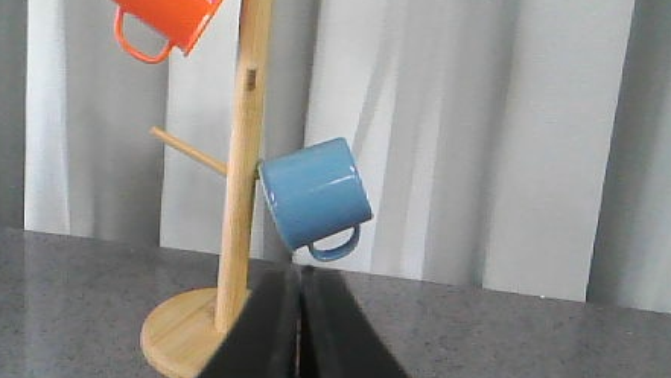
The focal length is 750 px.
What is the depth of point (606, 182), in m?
0.685
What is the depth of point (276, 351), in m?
0.087
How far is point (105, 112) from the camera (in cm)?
72.3
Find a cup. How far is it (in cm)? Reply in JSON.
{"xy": [317, 198], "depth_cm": 52.3}
